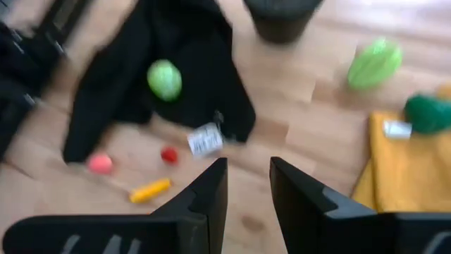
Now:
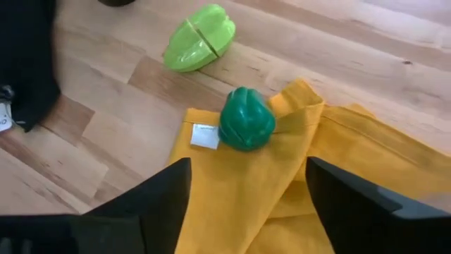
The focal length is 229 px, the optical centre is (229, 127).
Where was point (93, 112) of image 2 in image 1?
[287, 124]
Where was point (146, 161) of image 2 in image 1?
[345, 154]
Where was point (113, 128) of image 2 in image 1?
[309, 134]
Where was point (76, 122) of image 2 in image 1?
[276, 134]
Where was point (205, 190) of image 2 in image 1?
[409, 166]
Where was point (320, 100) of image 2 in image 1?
out of view
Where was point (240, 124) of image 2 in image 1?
[439, 115]
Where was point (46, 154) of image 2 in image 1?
[257, 161]
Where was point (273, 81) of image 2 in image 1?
[425, 88]
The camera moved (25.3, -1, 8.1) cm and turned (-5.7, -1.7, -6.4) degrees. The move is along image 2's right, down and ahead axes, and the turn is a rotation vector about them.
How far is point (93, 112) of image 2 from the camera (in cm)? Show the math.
In image 1: (287, 124)
Lens distortion: small
Corrected for the turn = (287, 124) rotated by (5.7, 1.7, 6.4) degrees = (296, 108)
Shift in x = 296 - 93 = 203 px
Pixels from centre = 296 - 229 = 67 px
Depth = (focal length * move right - pixels from centre * move ahead) / shift = (229 * 25.3 - 67 * 8.1) / 203 = (5793.7 - 542.7) / 203 = 5251 / 203 = 25.9 cm
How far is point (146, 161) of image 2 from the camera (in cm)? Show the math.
In image 1: (345, 154)
Lens distortion: small
Corrected for the turn = (345, 154) rotated by (5.7, 1.7, 6.4) degrees = (350, 145)
Shift in x = 350 - 146 = 204 px
Pixels from centre = 350 - 229 = 121 px
Depth = (focal length * move right - pixels from centre * move ahead) / shift = (229 * 25.3 - 121 * 8.1) / 204 = (5793.7 - 980.1) / 204 = 4813.6 / 204 = 23.6 cm
